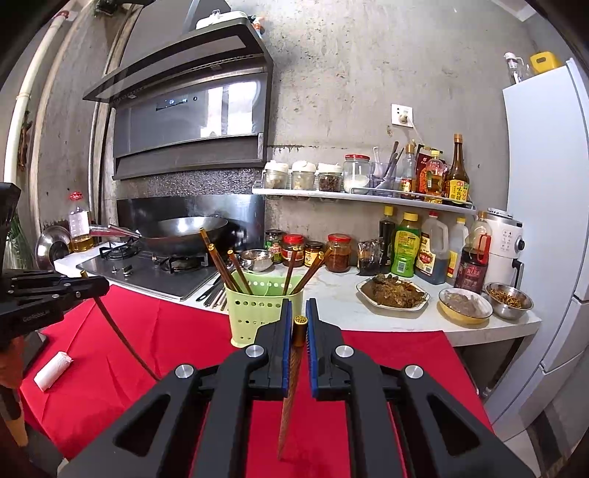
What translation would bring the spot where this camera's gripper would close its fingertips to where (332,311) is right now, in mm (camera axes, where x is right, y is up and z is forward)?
(91, -120, 443)

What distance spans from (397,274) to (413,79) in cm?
80.6

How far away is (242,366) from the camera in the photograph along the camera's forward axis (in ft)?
0.230

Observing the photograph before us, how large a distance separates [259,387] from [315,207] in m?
0.822

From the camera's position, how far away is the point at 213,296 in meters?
0.600

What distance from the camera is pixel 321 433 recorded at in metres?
0.240

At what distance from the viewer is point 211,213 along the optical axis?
92.3 centimetres

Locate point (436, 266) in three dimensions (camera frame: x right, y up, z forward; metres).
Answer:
(0.507, -0.056, 0.715)

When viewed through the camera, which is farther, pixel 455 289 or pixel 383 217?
pixel 383 217

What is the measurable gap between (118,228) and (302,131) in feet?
2.381

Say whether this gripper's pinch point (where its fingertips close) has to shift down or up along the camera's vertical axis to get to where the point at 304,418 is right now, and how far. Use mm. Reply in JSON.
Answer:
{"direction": "down", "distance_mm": 209}

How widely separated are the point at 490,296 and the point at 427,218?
0.376m

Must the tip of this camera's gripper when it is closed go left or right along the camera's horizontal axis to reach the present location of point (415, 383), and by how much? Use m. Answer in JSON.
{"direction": "right", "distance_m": 0.038}

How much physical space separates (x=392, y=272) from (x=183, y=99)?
3.748 ft

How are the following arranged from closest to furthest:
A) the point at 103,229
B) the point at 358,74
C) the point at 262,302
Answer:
the point at 262,302
the point at 103,229
the point at 358,74

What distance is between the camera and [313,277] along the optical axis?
77.9 cm

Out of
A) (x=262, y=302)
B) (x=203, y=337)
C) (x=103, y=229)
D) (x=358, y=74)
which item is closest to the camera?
(x=262, y=302)

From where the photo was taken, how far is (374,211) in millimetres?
817

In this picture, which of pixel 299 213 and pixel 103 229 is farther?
pixel 299 213

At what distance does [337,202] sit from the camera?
2.736 feet

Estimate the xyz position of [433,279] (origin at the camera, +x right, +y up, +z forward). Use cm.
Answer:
(50.1, -10.5, 72.5)

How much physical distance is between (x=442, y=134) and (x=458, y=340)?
75.4 cm

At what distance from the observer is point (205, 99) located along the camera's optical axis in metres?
0.718

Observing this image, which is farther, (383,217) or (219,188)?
(219,188)

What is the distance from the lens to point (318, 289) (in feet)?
2.270

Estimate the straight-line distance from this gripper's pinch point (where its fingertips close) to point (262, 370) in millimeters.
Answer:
59

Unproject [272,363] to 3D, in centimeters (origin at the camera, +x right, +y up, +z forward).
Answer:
(-0.9, -4.1, 7.6)
